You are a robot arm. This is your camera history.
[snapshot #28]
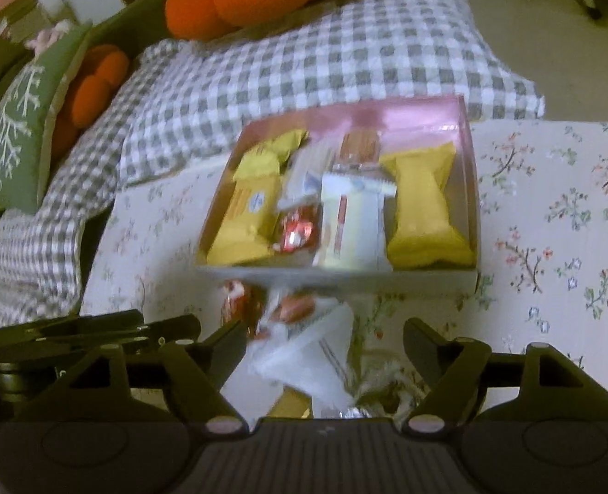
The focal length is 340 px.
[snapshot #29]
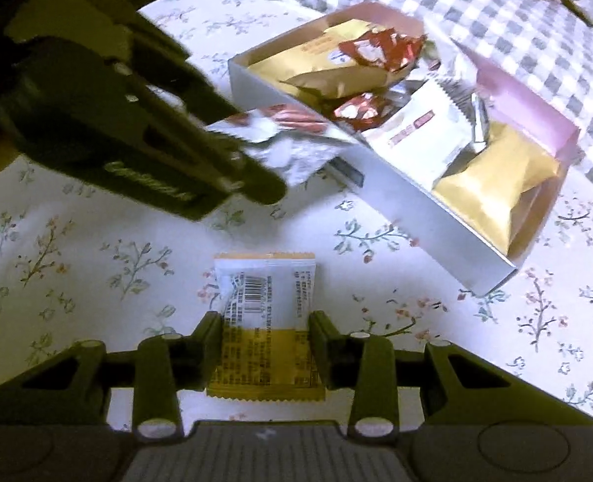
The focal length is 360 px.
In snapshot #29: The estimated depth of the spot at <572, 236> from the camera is 25.0 cm.
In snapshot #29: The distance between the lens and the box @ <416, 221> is 22.4 cm.
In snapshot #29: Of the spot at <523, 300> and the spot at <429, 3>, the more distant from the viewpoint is the spot at <429, 3>.
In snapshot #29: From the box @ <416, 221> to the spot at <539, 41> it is 27.7 cm.
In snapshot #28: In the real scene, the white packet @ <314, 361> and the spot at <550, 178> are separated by 27.8 cm, point to point.
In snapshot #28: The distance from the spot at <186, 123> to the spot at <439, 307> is 39.1 cm.
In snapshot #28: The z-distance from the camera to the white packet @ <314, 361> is 22.1 cm.
